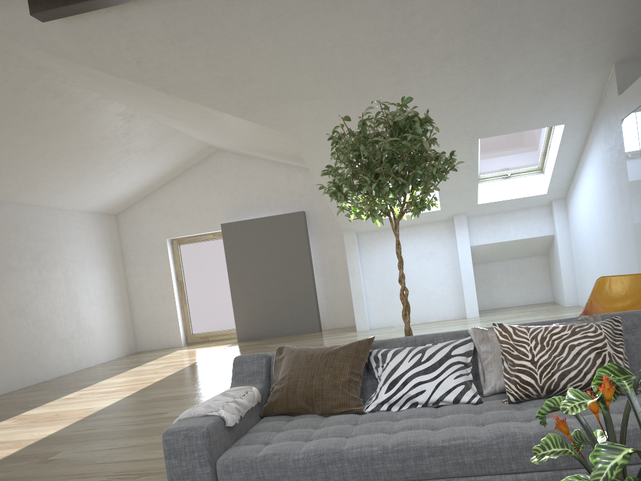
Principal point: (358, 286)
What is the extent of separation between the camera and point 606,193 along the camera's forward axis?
22.2 feet

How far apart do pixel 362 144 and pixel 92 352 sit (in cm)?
837

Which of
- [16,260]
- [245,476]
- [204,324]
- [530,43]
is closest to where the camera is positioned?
[245,476]

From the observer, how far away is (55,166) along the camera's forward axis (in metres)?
8.10

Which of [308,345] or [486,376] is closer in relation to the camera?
[486,376]

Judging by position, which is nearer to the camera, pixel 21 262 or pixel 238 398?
pixel 238 398

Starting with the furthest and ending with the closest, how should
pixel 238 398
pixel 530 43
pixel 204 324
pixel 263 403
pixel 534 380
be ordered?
1. pixel 204 324
2. pixel 530 43
3. pixel 263 403
4. pixel 238 398
5. pixel 534 380

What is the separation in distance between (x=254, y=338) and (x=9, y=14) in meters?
6.66

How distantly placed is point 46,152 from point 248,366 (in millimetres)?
6340

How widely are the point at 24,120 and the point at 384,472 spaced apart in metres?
6.75

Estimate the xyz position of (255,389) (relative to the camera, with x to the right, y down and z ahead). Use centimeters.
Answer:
(-51, 51, 275)

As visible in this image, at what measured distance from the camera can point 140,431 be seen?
4511mm

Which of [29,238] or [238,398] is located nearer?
[238,398]

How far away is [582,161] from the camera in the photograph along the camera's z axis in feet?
24.9

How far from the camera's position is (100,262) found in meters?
10.4

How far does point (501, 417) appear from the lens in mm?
2212

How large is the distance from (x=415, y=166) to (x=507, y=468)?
174 cm

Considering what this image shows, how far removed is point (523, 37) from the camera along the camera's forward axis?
545 centimetres

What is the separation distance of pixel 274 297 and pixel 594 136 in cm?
604

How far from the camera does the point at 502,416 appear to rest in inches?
87.5

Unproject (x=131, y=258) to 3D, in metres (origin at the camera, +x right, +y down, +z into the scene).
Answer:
(-4.54, -0.56, 11.08)

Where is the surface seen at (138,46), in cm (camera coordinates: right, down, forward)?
(-207, -225, 521)

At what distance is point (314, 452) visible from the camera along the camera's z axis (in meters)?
2.13
